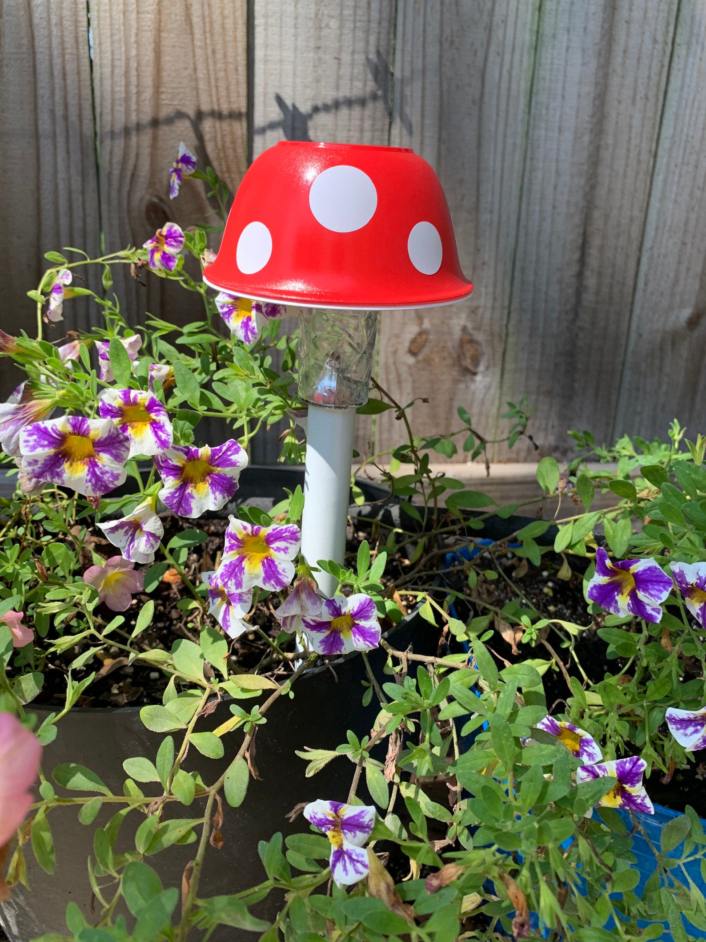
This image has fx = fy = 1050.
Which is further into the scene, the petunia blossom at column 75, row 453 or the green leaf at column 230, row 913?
the petunia blossom
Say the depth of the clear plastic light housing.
57.6 cm
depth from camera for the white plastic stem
58.0 cm
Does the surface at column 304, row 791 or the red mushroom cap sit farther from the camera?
the surface at column 304, row 791
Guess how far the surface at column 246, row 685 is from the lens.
54.4 cm
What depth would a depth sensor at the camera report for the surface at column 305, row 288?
49.3 cm
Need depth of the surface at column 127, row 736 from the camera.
56.3 cm
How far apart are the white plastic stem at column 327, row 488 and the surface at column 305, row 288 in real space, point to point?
13.0 cm
